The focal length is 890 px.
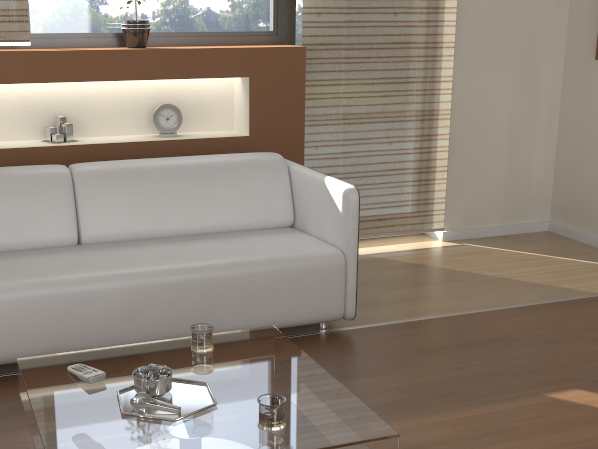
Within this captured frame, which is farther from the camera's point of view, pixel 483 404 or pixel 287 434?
pixel 483 404

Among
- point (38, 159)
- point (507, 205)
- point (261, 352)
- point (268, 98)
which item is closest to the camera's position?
point (261, 352)

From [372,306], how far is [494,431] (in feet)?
4.43

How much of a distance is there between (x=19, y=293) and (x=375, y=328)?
1.59 metres

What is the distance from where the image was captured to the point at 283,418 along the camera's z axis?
2373 mm

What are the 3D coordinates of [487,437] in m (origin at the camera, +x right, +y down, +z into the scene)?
(0.63, 0.72, 3.01)

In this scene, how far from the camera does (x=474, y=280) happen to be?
4780 mm

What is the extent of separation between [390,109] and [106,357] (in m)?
2.88

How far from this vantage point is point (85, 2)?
4.68m

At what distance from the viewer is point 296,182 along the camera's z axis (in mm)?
4311

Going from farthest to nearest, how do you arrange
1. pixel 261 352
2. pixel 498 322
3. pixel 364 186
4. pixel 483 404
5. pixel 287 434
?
pixel 364 186
pixel 498 322
pixel 483 404
pixel 261 352
pixel 287 434

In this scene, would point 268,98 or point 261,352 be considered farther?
point 268,98

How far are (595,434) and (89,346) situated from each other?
1901 mm

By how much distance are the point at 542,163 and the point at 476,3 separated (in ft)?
3.73

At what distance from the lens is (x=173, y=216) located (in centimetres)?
410

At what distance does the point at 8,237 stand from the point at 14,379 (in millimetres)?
712

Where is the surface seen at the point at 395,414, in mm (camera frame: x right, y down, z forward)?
(343, 677, 3162)

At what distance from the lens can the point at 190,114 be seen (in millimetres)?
4938

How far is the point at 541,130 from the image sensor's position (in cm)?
572

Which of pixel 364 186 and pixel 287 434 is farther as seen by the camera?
pixel 364 186

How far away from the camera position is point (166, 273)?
11.7ft

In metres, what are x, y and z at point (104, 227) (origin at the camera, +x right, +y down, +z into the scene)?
(-0.88, 0.01, 3.98)

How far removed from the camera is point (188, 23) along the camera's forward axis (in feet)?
16.1
